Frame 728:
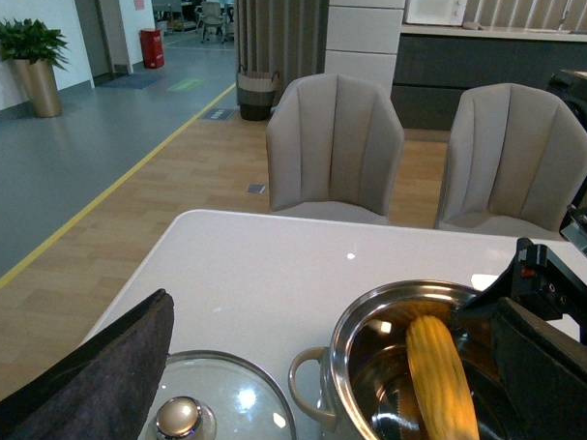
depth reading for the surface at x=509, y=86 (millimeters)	1341
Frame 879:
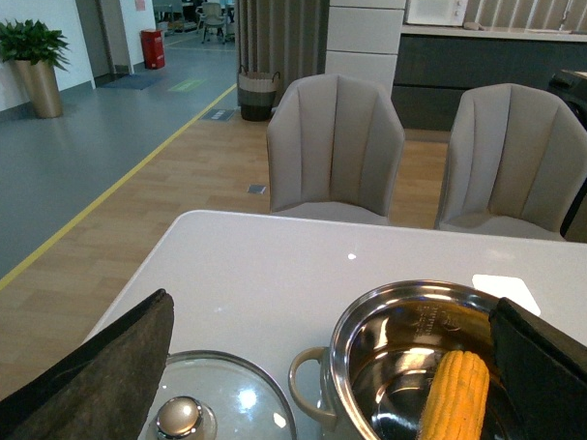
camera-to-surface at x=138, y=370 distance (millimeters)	81
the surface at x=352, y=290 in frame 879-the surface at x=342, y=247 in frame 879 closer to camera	surface at x=352, y=290 in frame 879
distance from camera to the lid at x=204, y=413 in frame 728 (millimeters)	405
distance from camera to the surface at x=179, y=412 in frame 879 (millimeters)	378
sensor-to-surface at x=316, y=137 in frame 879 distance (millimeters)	1434
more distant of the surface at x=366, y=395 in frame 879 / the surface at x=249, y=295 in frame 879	surface at x=249, y=295 in frame 879
